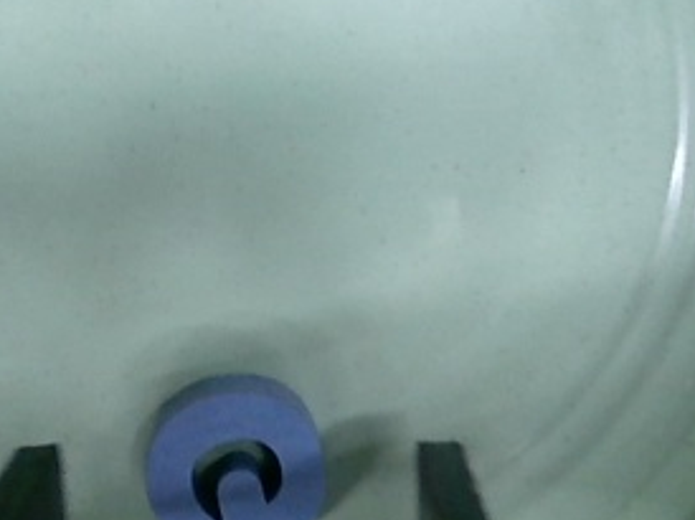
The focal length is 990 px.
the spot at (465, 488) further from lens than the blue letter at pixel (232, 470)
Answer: no
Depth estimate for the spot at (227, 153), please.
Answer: 16.5 cm
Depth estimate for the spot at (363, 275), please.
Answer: 17.2 cm
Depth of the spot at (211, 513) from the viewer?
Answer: 17.5 cm
